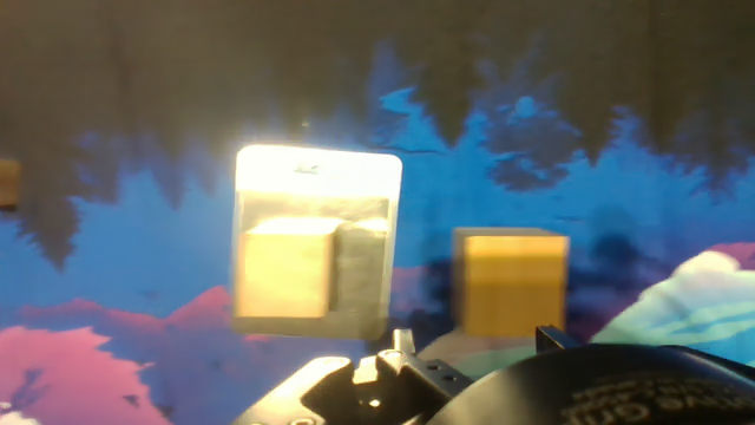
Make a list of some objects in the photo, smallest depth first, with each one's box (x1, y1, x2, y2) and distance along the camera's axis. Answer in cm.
yellow wooden block: [235, 218, 341, 319]; 30.4 cm
clear plastic pouch: [231, 145, 402, 339]; 30.7 cm
yellow wooden block: [454, 228, 569, 336]; 31.8 cm

